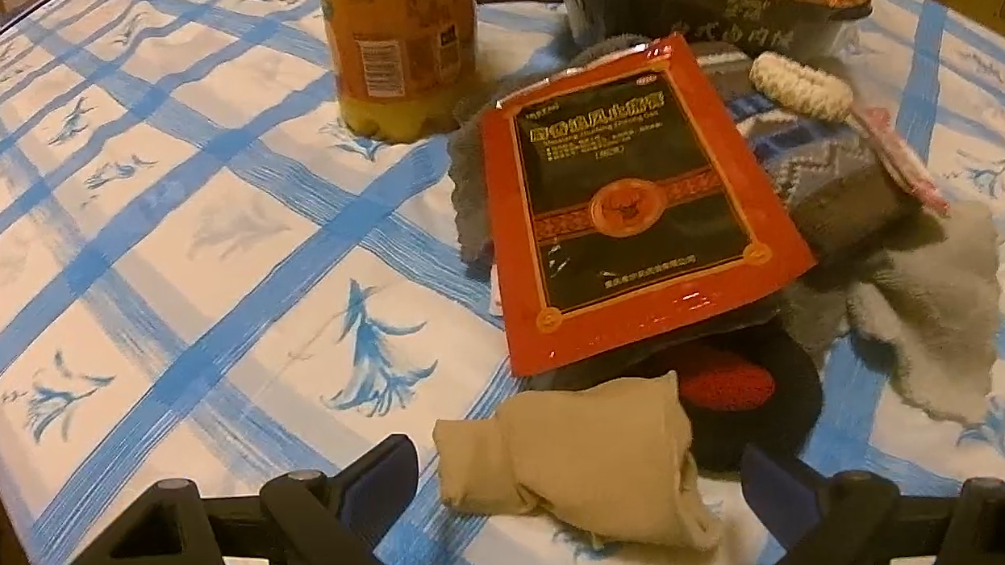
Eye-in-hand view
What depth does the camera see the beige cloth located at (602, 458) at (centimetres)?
approximately 17.5 centimetres
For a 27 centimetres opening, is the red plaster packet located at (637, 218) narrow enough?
yes
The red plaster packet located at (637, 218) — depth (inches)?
approximately 8.9 inches
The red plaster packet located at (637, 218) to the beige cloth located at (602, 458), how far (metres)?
approximately 0.095 metres
